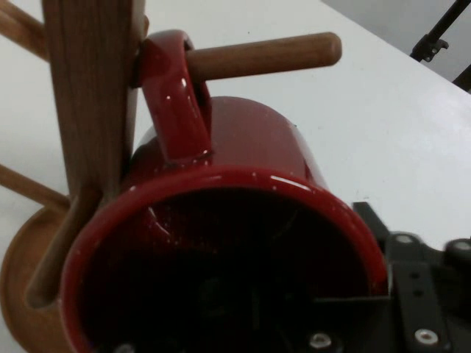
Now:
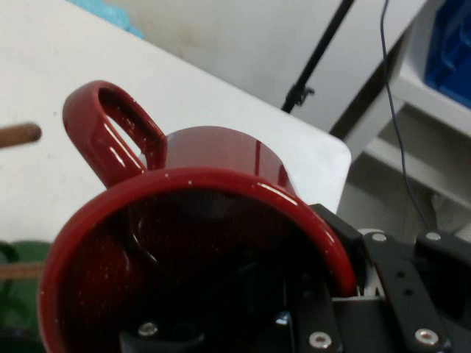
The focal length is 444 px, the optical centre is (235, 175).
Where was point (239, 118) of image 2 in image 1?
[376, 70]
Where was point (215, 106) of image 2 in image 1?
[350, 54]
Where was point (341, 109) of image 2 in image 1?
[460, 71]
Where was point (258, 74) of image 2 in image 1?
[368, 25]
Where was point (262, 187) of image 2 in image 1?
moved
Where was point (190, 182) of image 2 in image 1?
moved
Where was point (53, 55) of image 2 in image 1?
out of view
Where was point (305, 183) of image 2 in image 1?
[452, 152]
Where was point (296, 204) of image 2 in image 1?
moved
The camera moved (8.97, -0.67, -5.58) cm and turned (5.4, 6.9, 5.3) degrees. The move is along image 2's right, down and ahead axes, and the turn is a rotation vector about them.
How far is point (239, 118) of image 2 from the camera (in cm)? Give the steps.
Match in image 1: (376, 70)
Lens distortion: small
Corrected for the turn = (376, 70) rotated by (-5.4, -6.9, -5.3) degrees = (309, 106)
Parallax in x = 309 − 239 = 70 px
Pixels from centre = 309 − 235 = 74 px
Depth = (focal length × move right − pixels from centre × move ahead) ÷ parallax = (444 × 8.97 − 74 × (-5.58)) ÷ 70 = (3982.68 − (-412.92)) ÷ 70 = 4395.6 ÷ 70 = 62.8 cm
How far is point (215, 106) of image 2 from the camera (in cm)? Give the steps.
Match in image 1: (350, 54)
Lens distortion: small
Corrected for the turn = (350, 54) rotated by (-5.4, -6.9, -5.3) degrees = (283, 93)
Parallax in x = 283 − 215 = 68 px
Pixels from centre = 283 − 235 = 48 px
Depth = (focal length × move right − pixels from centre × move ahead) ÷ parallax = (444 × 8.97 − 48 × (-5.58)) ÷ 68 = (3982.68 − (-267.84)) ÷ 68 = 4250.52 ÷ 68 = 62.5 cm
